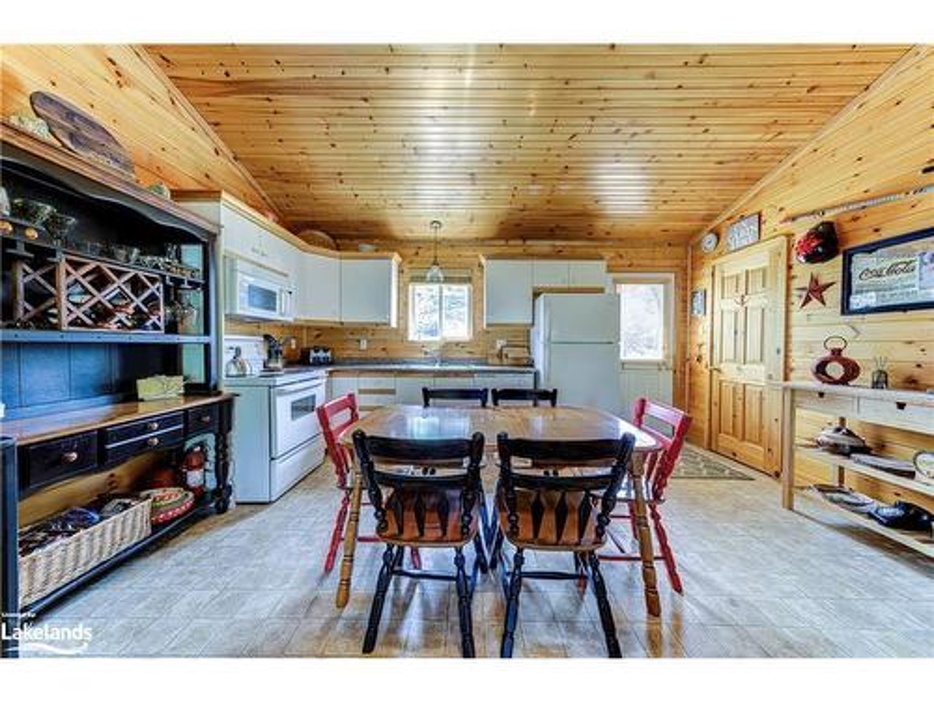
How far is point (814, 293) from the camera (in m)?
3.071
